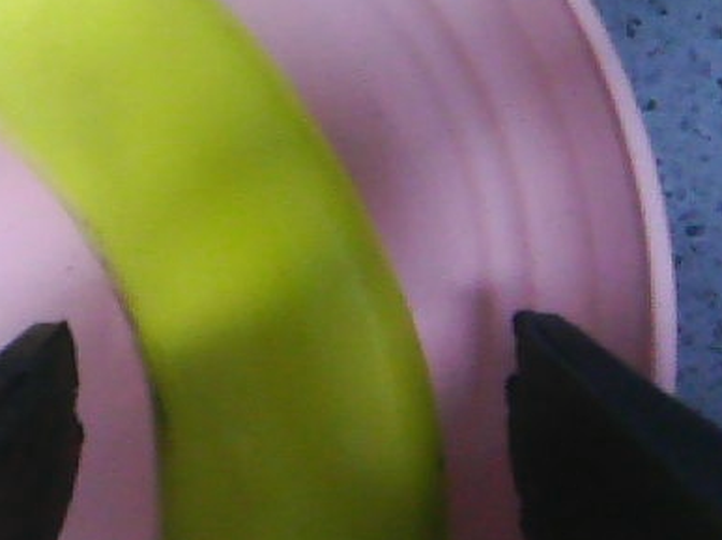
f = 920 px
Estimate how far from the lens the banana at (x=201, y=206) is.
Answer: 0.131 meters
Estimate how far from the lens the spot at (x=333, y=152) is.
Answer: 0.148 meters
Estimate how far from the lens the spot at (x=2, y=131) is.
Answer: 0.138 meters
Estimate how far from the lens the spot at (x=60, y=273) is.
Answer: 0.146 meters
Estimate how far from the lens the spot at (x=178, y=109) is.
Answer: 0.132 meters
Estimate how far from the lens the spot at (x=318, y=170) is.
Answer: 0.138 meters
